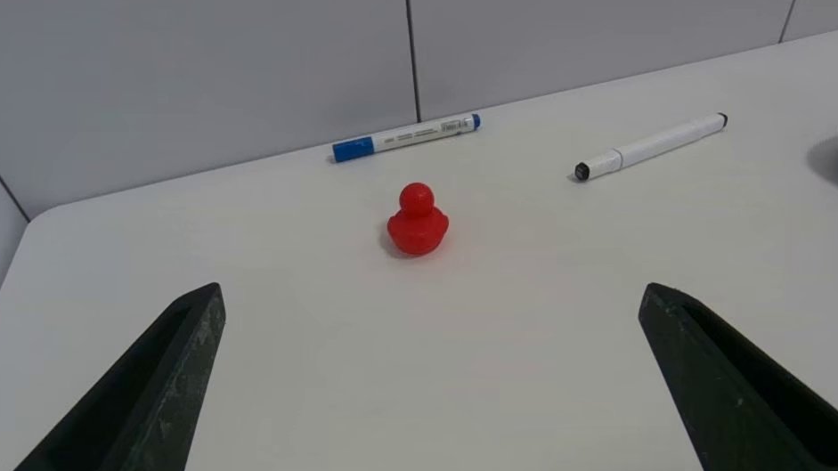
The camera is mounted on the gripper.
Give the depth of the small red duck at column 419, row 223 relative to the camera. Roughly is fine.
roughly 42 centimeters
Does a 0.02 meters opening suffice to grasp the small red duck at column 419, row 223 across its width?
no
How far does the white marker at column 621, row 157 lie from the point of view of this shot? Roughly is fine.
roughly 47 centimeters
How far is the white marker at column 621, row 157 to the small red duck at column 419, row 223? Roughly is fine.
roughly 19 centimeters
